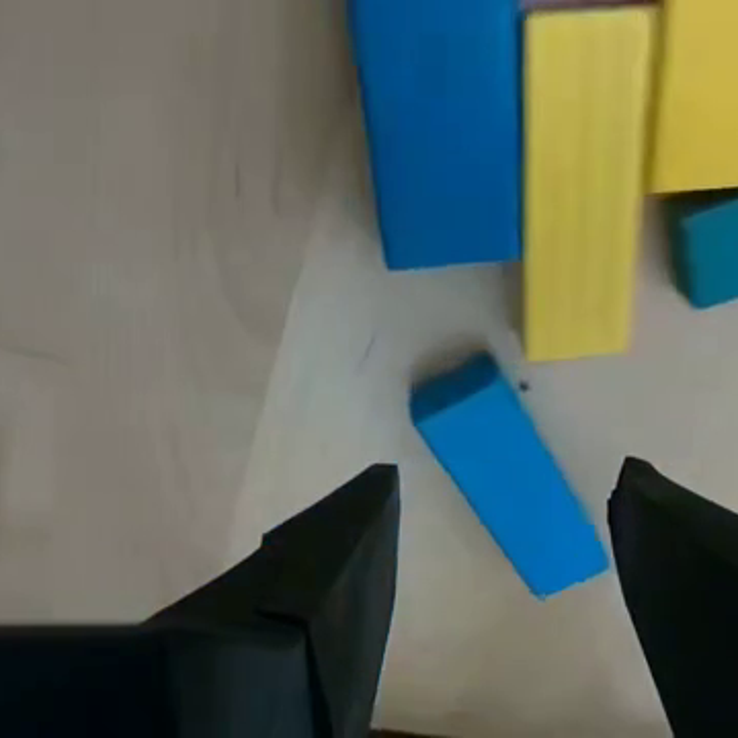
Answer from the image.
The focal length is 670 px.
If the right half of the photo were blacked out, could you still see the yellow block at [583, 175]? no
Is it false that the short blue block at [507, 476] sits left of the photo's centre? yes
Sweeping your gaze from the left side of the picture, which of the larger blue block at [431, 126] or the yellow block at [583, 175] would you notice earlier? the larger blue block
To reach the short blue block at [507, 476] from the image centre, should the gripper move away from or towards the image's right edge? towards
